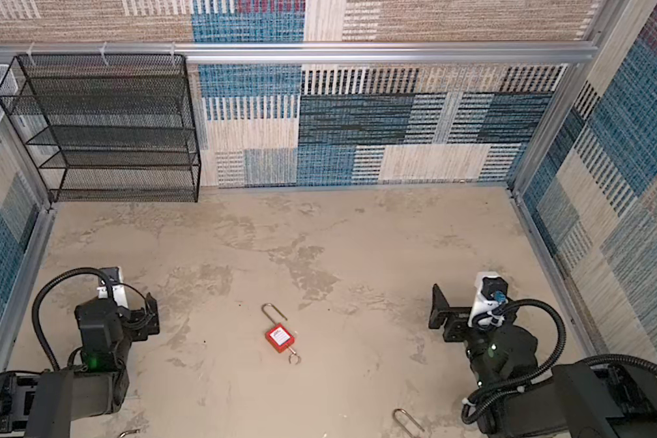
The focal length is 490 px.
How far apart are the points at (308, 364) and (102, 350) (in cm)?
39.3
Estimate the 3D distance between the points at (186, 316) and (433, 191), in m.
0.690
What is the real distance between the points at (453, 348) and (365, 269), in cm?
24.2
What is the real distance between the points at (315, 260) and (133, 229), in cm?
43.4
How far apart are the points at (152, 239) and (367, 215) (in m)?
0.513
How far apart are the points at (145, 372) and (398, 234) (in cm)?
63.5
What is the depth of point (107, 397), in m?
0.671
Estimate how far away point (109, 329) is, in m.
0.736
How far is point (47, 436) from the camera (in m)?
0.461
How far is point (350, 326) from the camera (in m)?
0.994
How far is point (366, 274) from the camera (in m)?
1.069
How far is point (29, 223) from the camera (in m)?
1.203
